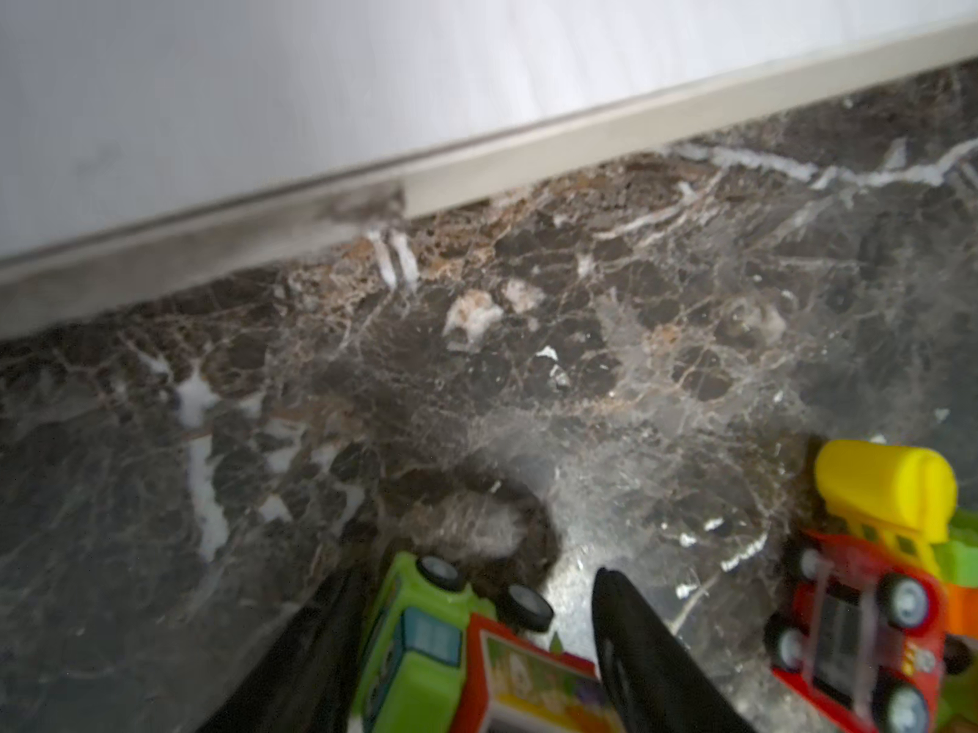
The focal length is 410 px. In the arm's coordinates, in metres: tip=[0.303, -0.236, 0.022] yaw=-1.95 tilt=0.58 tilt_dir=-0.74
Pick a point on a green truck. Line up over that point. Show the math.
Green truck: pixel (409, 640)
Where the gripper would land: (478, 589)
Offset right in the image ~ -0.017 m
Offset up in the image ~ 0.003 m
Image right, in the arm's axes = (cos(yaw), sin(yaw)) = (cos(-1.95), sin(-1.95)) = (-0.370, -0.929)
Image up, in the arm's axes = (-sin(yaw), cos(yaw)) = (0.929, -0.370)
Move = offset right * image right + offset up * image up = -0.017 * (-0.370, -0.929) + 0.003 * (0.929, -0.370) = (0.009, 0.015) m
Goal = tip + move = (0.303, -0.236) + (0.009, 0.015) = (0.312, -0.221) m
Length of the move = sqrt(0.009**2 + 0.015**2) = 0.017 m
Lined up already (within 0.02 m)? 0.017 < 0.02, so yes
